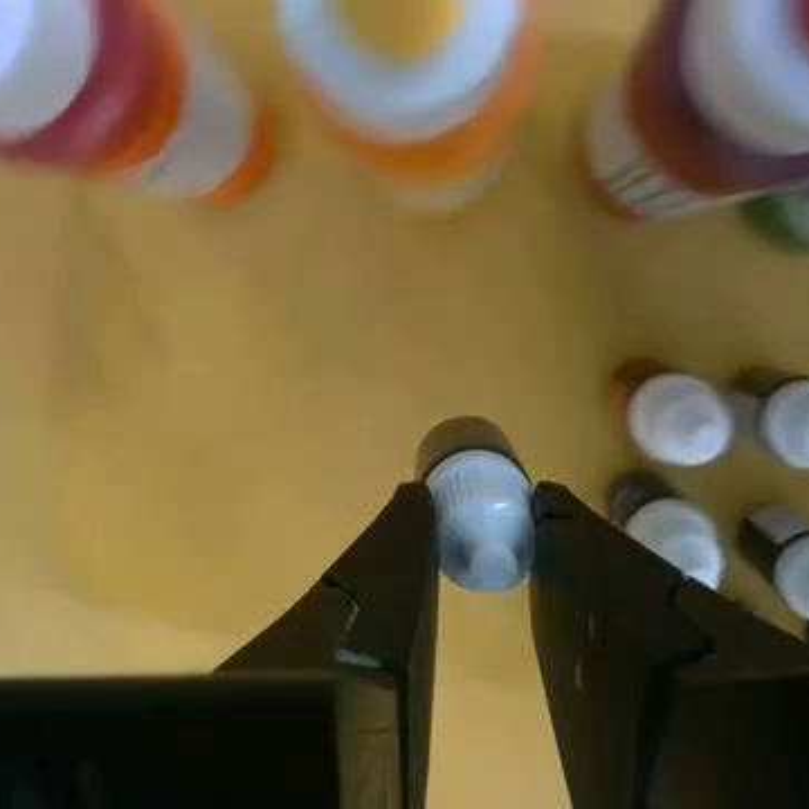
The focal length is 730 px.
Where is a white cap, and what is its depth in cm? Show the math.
Pixel: (682, 419)
Opposite edges: (628, 420), (731, 420)
Span in pixels = 731 − 628 = 103 px
Actual span ≈ 2.0 cm
Distance from the camera = focal length × actual span / span in pixels = 730 × 2.0 / 103 = 14.2 cm
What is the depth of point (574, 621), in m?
0.084
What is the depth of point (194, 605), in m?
0.199
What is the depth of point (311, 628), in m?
0.065
